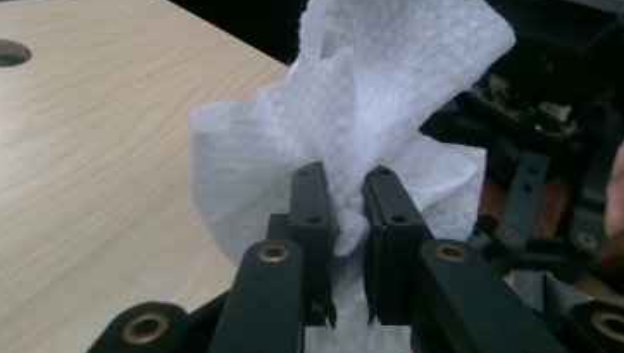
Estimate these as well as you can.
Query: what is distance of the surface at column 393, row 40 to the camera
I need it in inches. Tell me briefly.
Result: 4.1 inches from the camera.
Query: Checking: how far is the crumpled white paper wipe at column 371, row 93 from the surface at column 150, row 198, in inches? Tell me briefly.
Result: It's about 9.0 inches.
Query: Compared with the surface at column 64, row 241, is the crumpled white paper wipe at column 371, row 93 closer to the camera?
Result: yes
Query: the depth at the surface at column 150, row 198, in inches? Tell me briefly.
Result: Maybe 11.1 inches.
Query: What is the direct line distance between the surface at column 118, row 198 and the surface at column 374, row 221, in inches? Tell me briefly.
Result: 9.7 inches or so.
